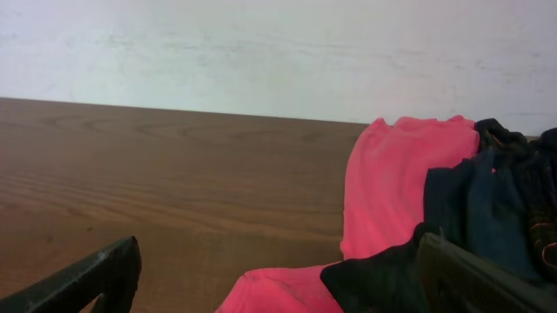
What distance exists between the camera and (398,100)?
1.795 ft

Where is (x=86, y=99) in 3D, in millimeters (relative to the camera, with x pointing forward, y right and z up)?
(651, -440, 130)

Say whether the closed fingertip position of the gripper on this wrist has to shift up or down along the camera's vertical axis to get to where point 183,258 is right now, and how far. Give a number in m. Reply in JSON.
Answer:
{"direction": "down", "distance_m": 0.073}

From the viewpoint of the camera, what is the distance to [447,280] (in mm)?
77

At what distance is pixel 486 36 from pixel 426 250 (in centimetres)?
54.5

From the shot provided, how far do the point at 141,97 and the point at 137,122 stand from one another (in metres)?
0.087

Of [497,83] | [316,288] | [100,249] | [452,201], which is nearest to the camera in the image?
[316,288]

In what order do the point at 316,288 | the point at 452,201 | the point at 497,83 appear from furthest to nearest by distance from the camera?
the point at 497,83 → the point at 452,201 → the point at 316,288

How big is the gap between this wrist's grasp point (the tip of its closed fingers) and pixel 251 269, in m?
0.207

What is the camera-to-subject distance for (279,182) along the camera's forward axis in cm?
41.1

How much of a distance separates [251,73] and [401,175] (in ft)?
1.114

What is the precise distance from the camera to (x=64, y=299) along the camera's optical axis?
63 mm

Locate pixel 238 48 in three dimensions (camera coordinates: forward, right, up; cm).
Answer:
(54.4, -7.1, 20.7)

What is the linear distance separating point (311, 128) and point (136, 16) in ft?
1.326

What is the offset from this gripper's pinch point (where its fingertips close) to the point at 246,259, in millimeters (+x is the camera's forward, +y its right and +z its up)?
(200, -30, -74)

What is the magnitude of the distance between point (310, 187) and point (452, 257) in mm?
327

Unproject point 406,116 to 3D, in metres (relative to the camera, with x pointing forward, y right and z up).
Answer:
(0.558, 0.258, 0.078)

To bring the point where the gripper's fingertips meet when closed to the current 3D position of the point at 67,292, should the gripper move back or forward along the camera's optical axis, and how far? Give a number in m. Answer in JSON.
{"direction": "back", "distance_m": 0.031}

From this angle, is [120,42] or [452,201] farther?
[120,42]

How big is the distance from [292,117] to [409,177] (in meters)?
0.280

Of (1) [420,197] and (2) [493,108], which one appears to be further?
(2) [493,108]

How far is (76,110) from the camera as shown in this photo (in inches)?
24.11

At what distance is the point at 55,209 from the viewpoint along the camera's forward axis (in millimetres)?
347

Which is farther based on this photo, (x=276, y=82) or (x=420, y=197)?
(x=276, y=82)

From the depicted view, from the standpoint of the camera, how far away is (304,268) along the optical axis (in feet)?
0.926

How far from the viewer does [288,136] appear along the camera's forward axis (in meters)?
0.535

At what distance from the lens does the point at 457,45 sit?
0.486 m
